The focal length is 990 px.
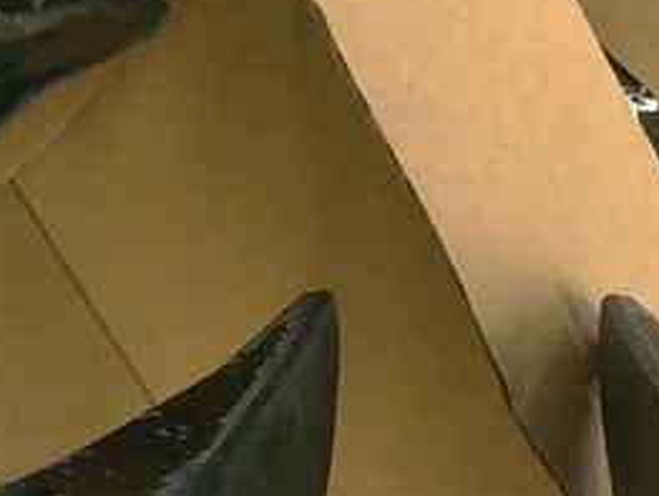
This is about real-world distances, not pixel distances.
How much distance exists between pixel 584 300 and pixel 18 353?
175mm

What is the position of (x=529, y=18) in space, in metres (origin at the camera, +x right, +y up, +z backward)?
(0.032, 0.037, -0.154)

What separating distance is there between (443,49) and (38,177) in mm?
158

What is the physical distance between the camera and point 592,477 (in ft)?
0.47

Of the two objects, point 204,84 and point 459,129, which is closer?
point 459,129

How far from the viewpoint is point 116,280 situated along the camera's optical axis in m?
0.27

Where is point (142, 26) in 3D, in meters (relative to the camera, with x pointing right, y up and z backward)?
(-0.035, 0.042, -0.193)

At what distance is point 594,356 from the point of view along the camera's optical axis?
0.15 metres

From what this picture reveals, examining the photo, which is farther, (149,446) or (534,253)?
(534,253)

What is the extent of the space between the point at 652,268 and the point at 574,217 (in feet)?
0.07

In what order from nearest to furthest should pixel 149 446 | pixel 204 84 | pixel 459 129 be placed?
pixel 149 446
pixel 459 129
pixel 204 84

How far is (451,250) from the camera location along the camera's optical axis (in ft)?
0.44

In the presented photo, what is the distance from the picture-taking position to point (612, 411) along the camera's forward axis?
13.3cm

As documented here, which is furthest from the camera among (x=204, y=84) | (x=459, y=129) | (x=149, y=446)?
(x=204, y=84)

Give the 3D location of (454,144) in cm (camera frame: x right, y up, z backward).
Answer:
(1.8, 1.4, -13.7)

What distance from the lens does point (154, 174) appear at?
23.9 cm

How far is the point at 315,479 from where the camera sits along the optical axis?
0.430 feet

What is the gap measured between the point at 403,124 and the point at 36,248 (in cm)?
17.4

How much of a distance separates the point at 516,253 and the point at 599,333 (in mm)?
18

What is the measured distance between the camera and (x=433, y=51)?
0.14 metres

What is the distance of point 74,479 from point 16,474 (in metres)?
0.20

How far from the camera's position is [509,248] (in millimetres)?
140
